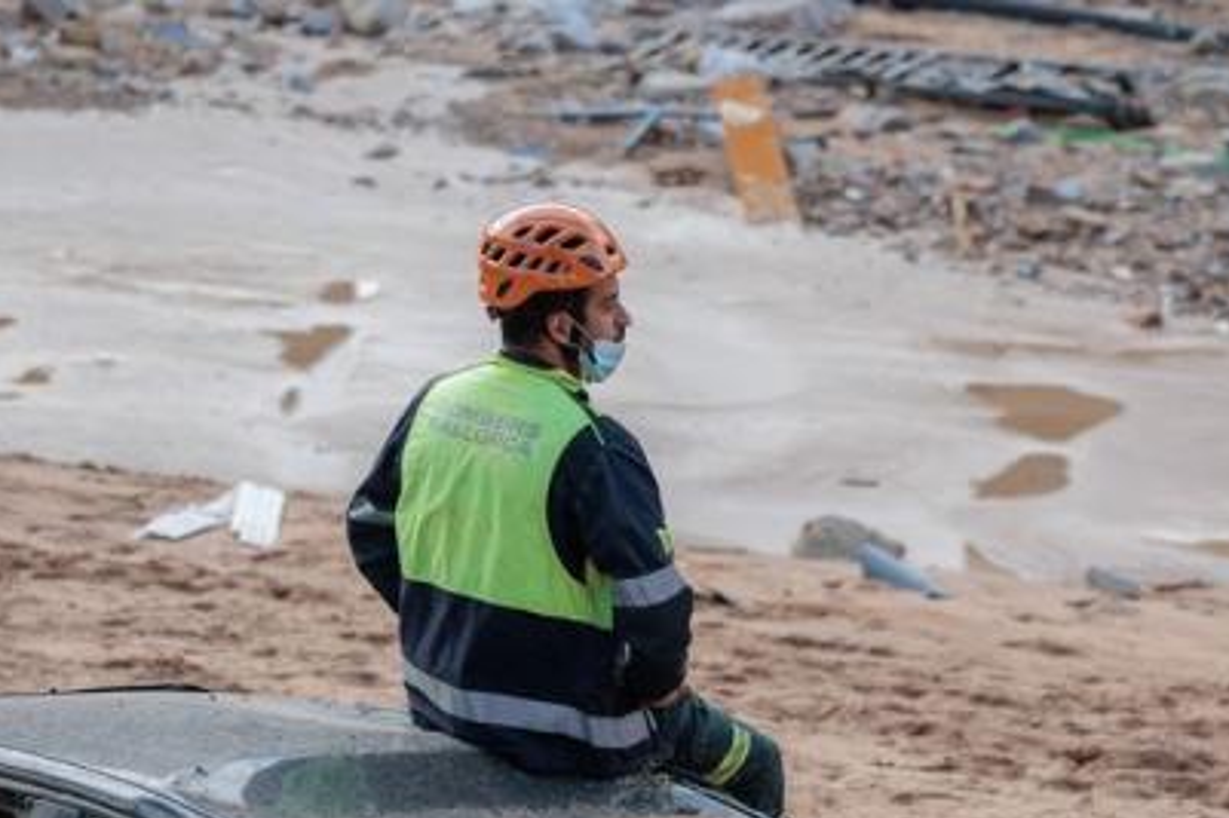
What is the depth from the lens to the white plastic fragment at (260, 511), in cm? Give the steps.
Edges: (262, 484), (251, 547)
Actual size across the view ≈ 25.3 cm
Size in the image = √((262 - 251)² + (547 - 484)²) = 64 px
Focal length ≈ 3190 px
Distance from the camera = focal length × actual size / size in the image = 3190 × 25.3 / 64 = 1261.0 cm
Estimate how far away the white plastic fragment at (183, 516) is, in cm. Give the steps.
Edges: (134, 535), (232, 505)
Actual size across the view ≈ 39.8 cm
Size in the image = √((232 - 134)² + (535 - 505)²) = 102 px
Distance from the camera = focal length × actual size / size in the image = 3190 × 39.8 / 102 = 1244.7 cm
